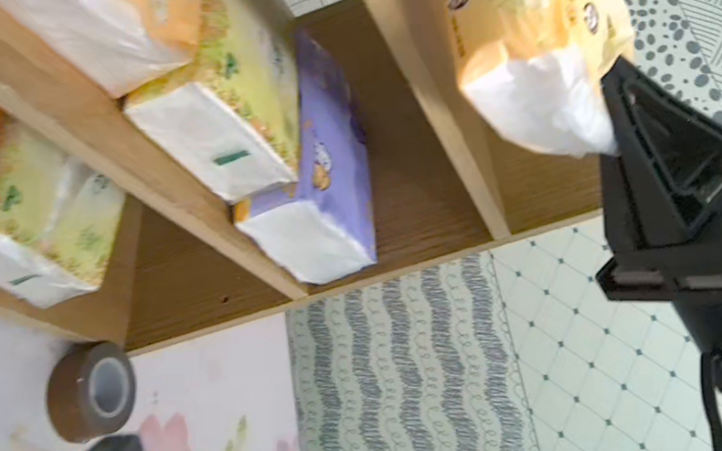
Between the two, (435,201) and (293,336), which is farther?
(293,336)

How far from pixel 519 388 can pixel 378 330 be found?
0.195 metres

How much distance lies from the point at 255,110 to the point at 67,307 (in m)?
0.229

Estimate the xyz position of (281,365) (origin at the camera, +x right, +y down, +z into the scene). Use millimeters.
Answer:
(-88, 146, 777)

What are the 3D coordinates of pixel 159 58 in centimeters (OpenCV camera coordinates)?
(-8.7, -7.1, 27.6)

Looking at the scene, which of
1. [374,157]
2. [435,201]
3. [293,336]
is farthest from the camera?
[293,336]

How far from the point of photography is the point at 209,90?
0.980ft

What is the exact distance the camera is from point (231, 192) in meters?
0.369

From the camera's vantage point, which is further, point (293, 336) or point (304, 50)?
point (293, 336)

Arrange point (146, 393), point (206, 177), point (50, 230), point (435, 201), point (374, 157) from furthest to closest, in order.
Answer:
point (146, 393), point (374, 157), point (435, 201), point (50, 230), point (206, 177)

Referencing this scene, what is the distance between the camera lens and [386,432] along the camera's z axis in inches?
32.27

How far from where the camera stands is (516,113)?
0.224m

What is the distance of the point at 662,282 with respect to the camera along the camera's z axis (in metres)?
0.270

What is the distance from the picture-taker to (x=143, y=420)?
54.7 cm

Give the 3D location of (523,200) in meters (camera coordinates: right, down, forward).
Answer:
(0.115, -0.018, 0.422)

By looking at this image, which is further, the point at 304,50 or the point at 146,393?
the point at 146,393

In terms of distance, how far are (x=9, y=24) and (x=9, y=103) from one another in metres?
0.031

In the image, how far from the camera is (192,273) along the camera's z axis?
513 millimetres

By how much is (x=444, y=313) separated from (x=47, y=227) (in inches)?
20.39

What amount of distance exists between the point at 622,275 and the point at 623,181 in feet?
0.174

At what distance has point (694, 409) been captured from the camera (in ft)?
2.239

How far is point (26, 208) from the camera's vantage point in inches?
15.49

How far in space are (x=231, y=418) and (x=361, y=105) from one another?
0.331 metres
